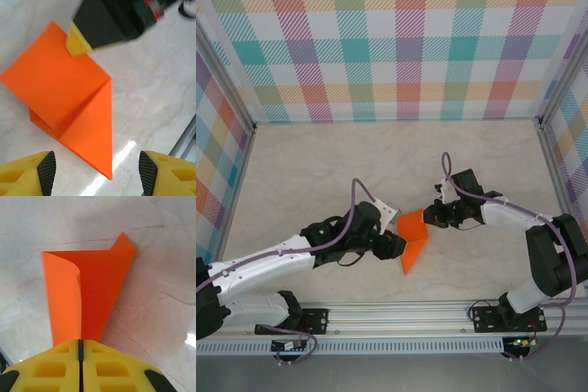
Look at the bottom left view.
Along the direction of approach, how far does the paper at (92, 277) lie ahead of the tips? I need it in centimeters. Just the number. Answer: 4.8
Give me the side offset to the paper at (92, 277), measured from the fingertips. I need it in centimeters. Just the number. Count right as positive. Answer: +0.8
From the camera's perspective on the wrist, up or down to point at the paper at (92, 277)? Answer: up
